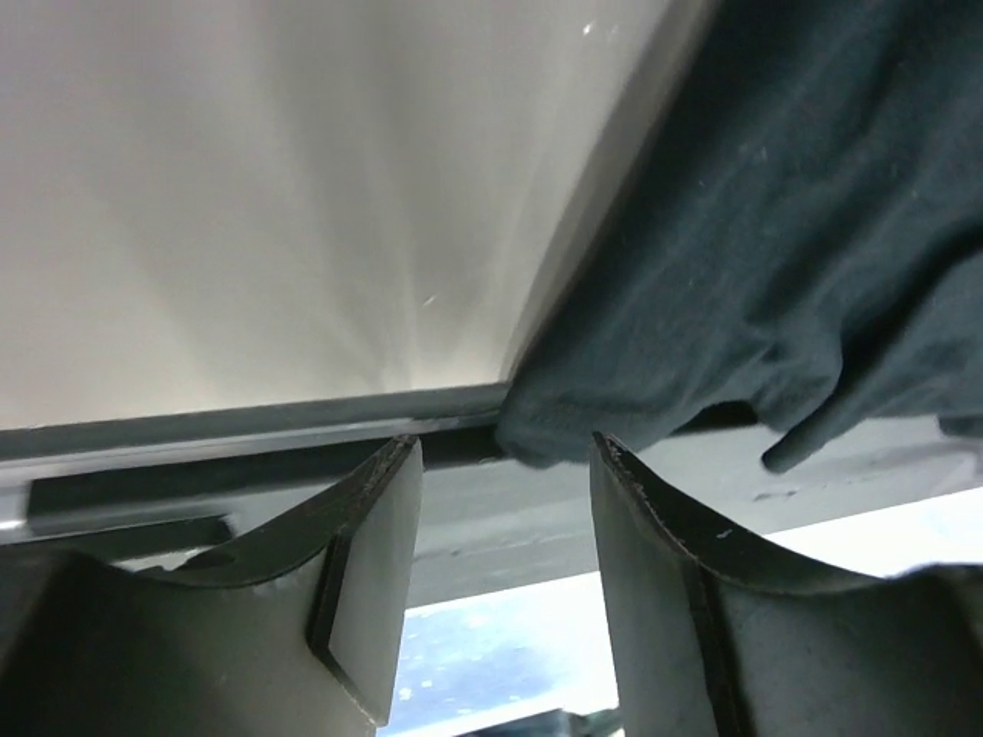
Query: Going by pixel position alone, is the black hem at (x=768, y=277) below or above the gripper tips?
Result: In the photo, the black hem at (x=768, y=277) is above the gripper tips.
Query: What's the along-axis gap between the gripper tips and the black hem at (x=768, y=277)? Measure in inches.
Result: Looks like 1.2 in.
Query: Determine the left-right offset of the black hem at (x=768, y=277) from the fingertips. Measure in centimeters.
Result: Maybe 6.4 cm right.
